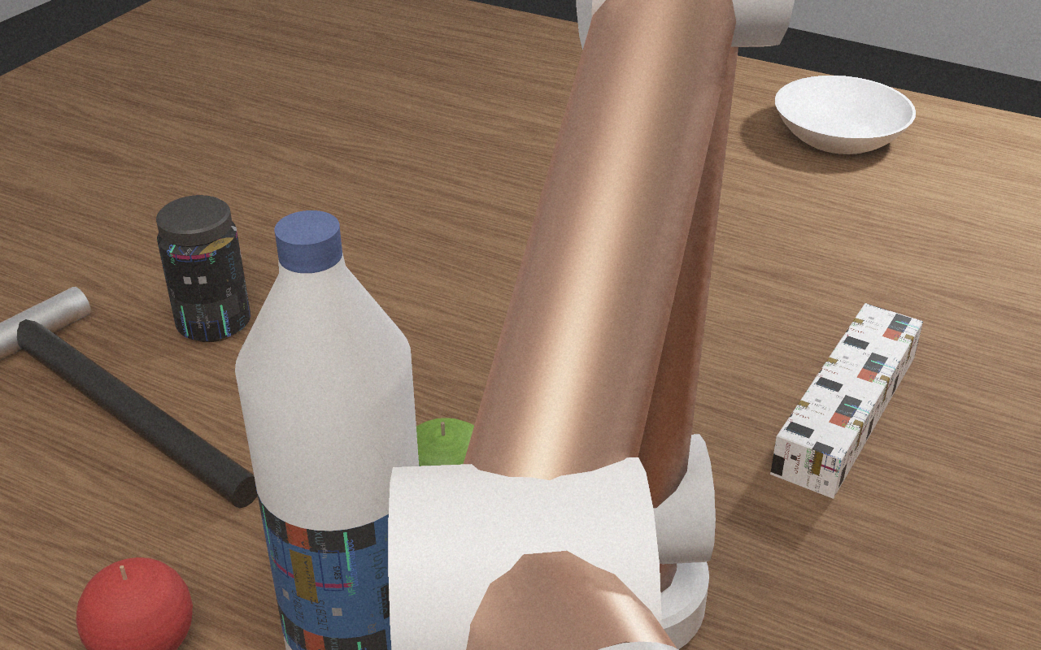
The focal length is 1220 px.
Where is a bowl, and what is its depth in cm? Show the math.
Position in the image: (844, 113)
Endpoints: (780, 114), (915, 114)
Span in pixels = 915 − 780 = 135 px
Physical span ≈ 13.6 cm
Depth = focal length × physical span / span in pixels = 1220 × 13.6 / 135 = 122.9 cm
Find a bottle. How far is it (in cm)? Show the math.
Position in the image: (326, 439)
Endpoints: (247, 437), (416, 425)
Span in pixels = √((416 − 247)² + (437 − 425)²) = 169 px
Physical span ≈ 8.5 cm
Depth = focal length × physical span / span in pixels = 1220 × 8.5 / 169 = 61.4 cm
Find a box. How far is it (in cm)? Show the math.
Position in the image: (846, 400)
Endpoints: (814, 379), (880, 417)
Span in pixels = √((880 − 814)² + (417 − 379)²) = 76 px
Physical span ≈ 5.5 cm
Depth = focal length × physical span / span in pixels = 1220 × 5.5 / 76 = 88.3 cm
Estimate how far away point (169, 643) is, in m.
0.725
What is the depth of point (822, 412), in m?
0.878
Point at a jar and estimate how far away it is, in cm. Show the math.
Position in the image: (202, 268)
Endpoints: (189, 196), (218, 341)
Span in pixels = √((218 − 189)² + (341 − 196)²) = 148 px
Physical span ≈ 12.0 cm
Depth = focal length × physical span / span in pixels = 1220 × 12.0 / 148 = 98.9 cm
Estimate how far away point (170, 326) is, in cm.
102.6
